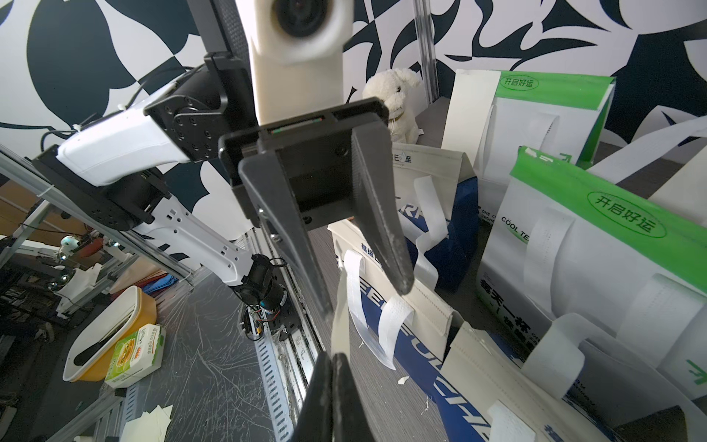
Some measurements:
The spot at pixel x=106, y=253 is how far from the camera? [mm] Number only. 1053
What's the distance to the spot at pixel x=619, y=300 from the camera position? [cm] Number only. 20.5
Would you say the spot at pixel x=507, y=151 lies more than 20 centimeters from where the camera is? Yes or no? yes
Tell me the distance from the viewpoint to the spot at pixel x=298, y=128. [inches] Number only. 5.5
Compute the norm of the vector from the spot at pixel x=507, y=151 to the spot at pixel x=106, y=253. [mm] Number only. 1438
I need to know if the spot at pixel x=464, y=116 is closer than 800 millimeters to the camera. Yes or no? yes
